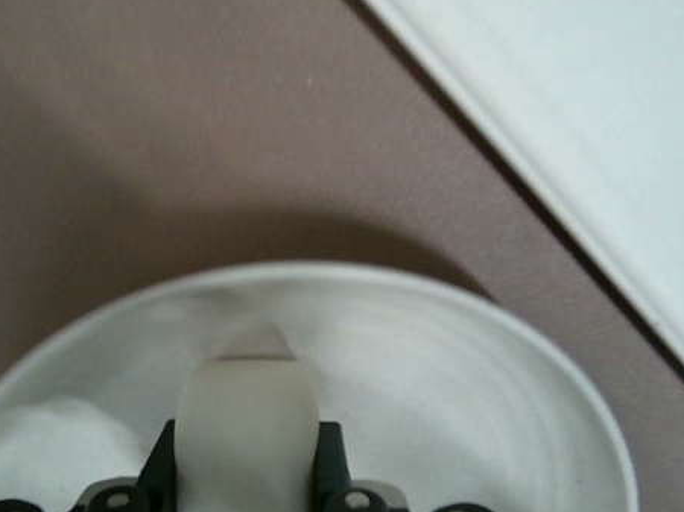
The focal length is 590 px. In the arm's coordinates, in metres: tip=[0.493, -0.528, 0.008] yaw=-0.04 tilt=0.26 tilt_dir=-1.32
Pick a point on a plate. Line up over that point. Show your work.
Plate: pixel (458, 407)
Spot straight below the gripper: (252, 478)
Error right in the image: about 0.060 m
Error up in the image: about 0.015 m
Image right, in the arm's axes = (cos(yaw), sin(yaw)) = (cos(-0.04), sin(-0.04)) = (0.999, -0.040)
Image up, in the arm's axes = (-sin(yaw), cos(yaw)) = (0.040, 0.999)
Move = error right * image right + error up * image up = 0.060 * (0.999, -0.040) + 0.015 * (0.040, 0.999) = (0.061, 0.013) m
Goal = tip + move = (0.493, -0.528) + (0.061, 0.013) = (0.554, -0.515) m
Length of the move = sqrt(0.061^2 + 0.013^2) = 0.062 m
Lined up to begin with (within 0.02 m)? 0.062 >= 0.02, so no
